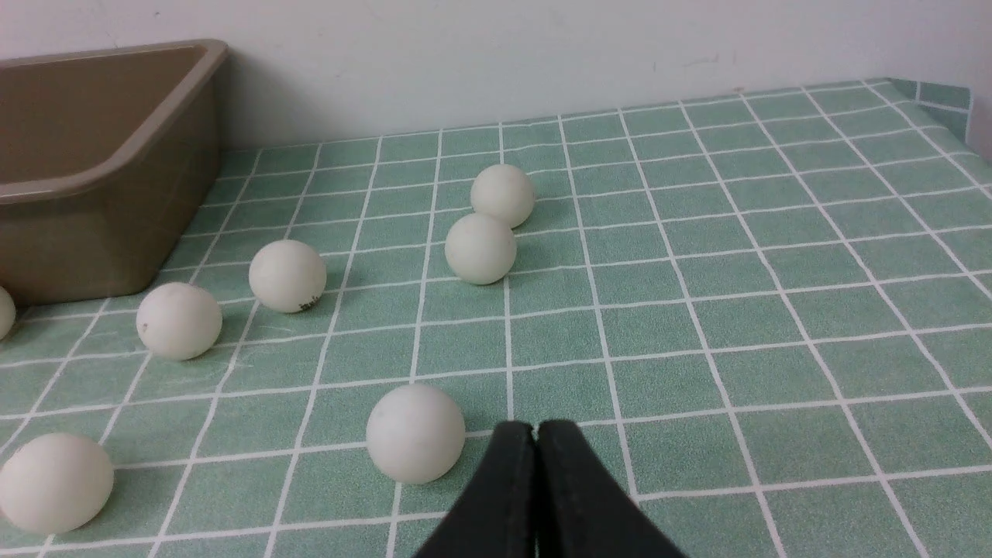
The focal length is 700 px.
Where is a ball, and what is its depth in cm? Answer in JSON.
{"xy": [415, 428], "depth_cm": 27.6}
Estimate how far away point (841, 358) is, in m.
0.329
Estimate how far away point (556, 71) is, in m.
0.555
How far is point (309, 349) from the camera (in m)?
0.373
